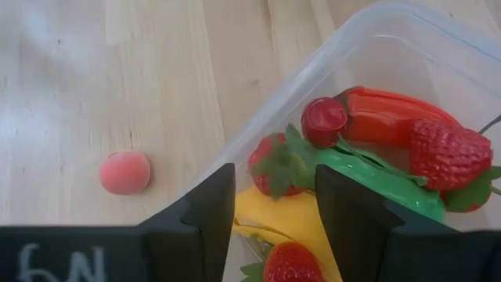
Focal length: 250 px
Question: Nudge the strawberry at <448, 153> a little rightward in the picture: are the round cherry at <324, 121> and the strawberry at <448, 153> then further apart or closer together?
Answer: further apart

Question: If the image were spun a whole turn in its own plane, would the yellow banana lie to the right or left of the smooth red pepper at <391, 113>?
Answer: left

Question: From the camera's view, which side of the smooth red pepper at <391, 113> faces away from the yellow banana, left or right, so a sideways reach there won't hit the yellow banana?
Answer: right

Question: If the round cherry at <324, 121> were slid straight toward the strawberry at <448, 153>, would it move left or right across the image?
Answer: right

